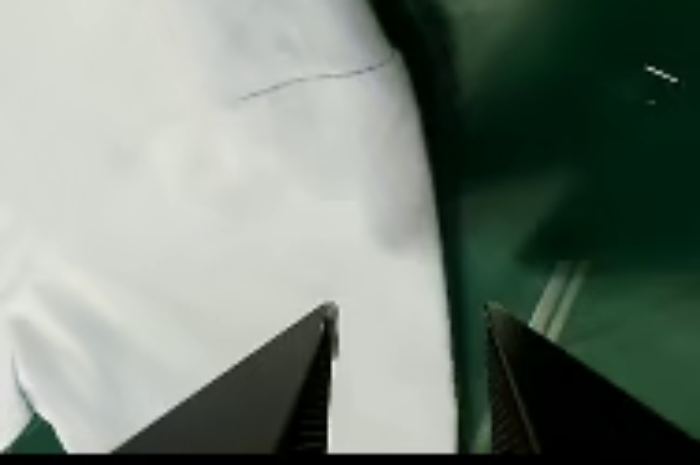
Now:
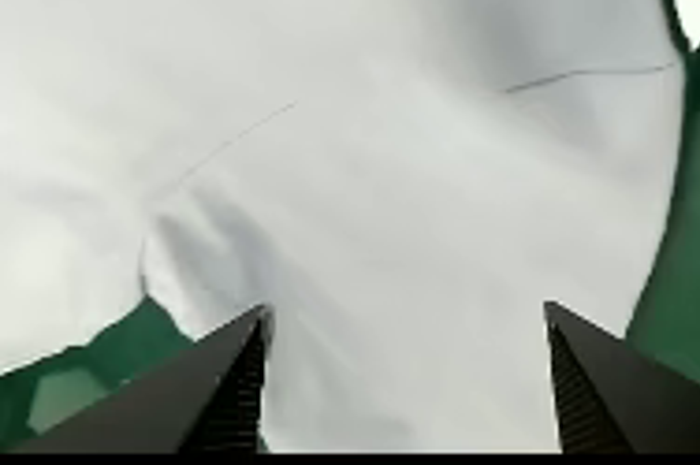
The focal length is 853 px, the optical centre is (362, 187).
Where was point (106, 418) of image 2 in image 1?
on the gripper
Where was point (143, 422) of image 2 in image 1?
on the gripper
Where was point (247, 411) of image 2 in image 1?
on the gripper
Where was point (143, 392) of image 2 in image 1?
on the gripper
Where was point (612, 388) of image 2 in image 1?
on the gripper
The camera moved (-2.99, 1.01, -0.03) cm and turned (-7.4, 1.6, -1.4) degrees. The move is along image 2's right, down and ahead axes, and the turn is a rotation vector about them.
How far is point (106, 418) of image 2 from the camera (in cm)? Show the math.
Same point in image 1: it moves with the camera, so can't triangulate
Depth by eye ~ 11.8 cm
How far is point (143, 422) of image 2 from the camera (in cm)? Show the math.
Same point in image 1: it moves with the camera, so can't triangulate
Depth by eye ~ 11.7 cm
